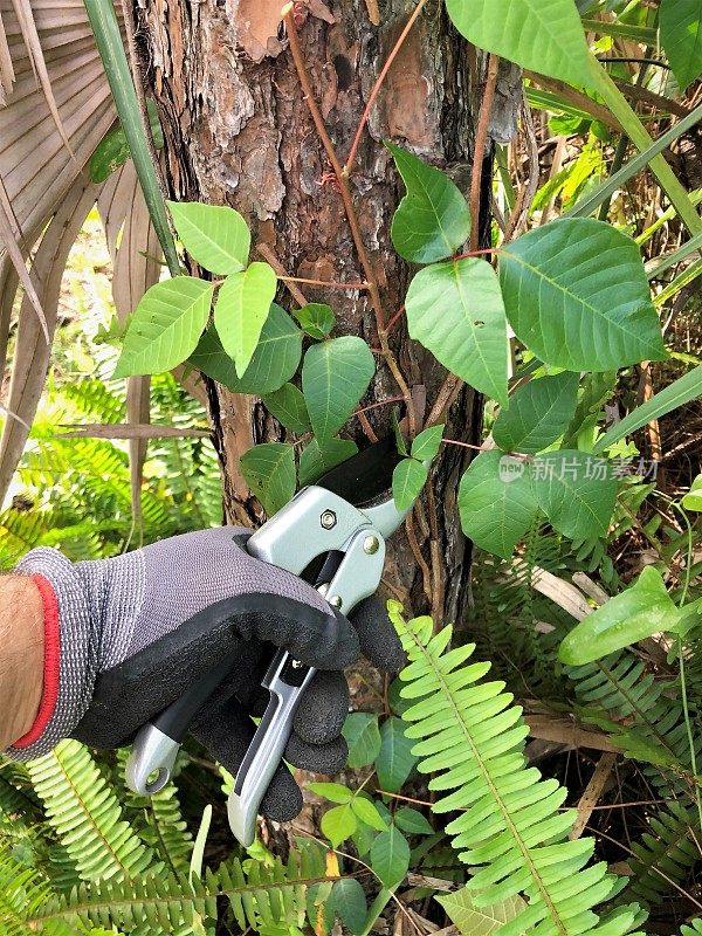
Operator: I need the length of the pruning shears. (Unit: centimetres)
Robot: 21.1
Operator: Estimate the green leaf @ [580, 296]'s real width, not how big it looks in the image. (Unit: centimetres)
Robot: 7.8
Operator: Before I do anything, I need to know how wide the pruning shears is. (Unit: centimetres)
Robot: 5.8
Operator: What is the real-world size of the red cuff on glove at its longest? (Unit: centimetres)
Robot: 7.9
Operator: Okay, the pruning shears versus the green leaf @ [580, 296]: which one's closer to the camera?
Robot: green leaf
